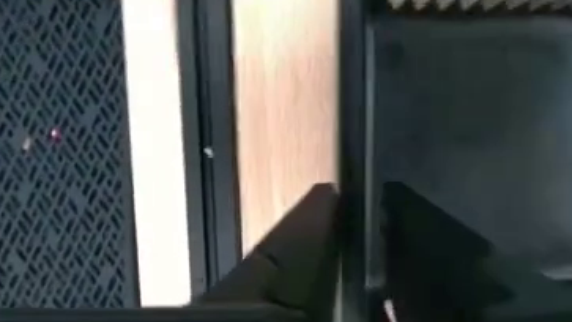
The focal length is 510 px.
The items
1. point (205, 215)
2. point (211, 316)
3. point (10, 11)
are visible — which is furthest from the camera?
point (10, 11)

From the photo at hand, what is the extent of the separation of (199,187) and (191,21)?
0.063 m

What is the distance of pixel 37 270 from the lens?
51.9 cm

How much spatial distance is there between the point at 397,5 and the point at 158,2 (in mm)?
100

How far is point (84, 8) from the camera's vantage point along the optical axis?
46.8cm

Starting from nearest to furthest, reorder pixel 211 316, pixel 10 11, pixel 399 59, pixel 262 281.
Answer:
1. pixel 211 316
2. pixel 262 281
3. pixel 399 59
4. pixel 10 11

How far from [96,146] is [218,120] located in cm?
33.8

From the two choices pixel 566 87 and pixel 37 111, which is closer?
pixel 566 87

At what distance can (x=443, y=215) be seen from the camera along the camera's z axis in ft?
0.288

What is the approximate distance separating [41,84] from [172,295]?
34.3 centimetres

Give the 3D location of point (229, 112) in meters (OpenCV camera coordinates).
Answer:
(-0.021, -0.018, 0.188)

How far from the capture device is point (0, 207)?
0.509 metres

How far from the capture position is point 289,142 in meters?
0.185

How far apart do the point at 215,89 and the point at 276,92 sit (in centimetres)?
2.4

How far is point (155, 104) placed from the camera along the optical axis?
20.8 centimetres

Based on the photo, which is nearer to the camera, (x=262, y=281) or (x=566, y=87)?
(x=262, y=281)

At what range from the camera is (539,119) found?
6.38 inches

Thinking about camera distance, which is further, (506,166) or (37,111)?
(37,111)

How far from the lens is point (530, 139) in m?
0.163

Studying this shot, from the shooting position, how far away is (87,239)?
51.0 cm

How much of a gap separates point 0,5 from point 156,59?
35.9 cm

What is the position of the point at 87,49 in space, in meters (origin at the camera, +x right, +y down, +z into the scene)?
(-0.184, -0.104, 0.475)

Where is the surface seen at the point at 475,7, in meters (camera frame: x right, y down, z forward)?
(0.055, -0.045, 0.143)
